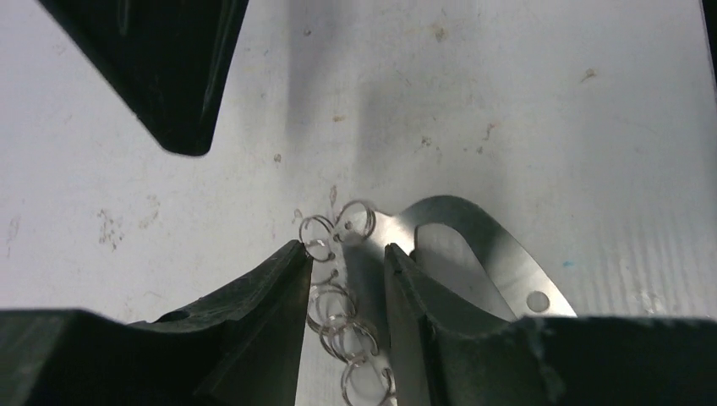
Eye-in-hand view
The distance between the lens and the oval plate at (x=473, y=255) is 157 mm.
The spot at (x=666, y=100) and the oval plate at (x=473, y=255) are 92 mm apart.
The distance between the lens and the spot at (x=412, y=44) is 186 mm.
In this image, the depth of the spot at (x=666, y=100) is roughly 136 mm.
The range from the camera to the spot at (x=685, y=302) is 125 mm.
